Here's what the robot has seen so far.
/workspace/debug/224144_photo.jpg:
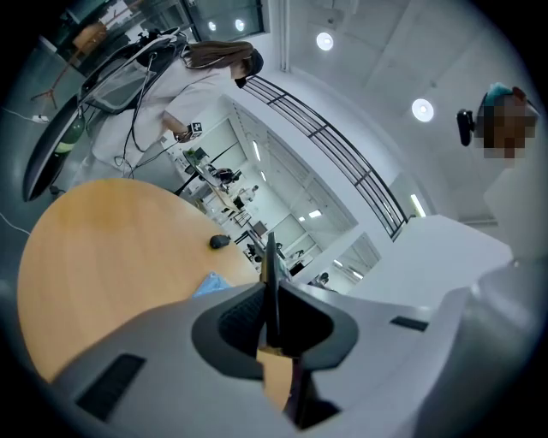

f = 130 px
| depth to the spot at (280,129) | 2.5 meters |
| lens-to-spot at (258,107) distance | 2.6 meters |
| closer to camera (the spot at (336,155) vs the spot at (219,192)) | the spot at (336,155) |
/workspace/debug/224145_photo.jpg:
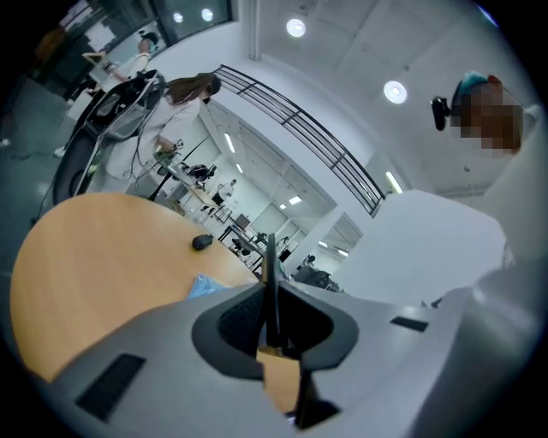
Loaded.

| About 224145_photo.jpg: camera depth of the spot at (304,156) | 2.4 meters |
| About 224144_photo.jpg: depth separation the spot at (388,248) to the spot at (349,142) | 0.3 meters |
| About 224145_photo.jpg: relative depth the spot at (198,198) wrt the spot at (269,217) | -2.5 meters |
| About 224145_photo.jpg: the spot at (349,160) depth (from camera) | 2.7 meters |
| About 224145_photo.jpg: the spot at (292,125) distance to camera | 2.6 meters |
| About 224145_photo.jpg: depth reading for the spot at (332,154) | 2.6 meters |
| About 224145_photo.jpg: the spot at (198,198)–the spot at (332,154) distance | 3.2 meters |
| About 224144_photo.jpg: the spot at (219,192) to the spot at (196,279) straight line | 3.2 meters |
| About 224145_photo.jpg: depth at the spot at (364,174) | 2.7 meters |
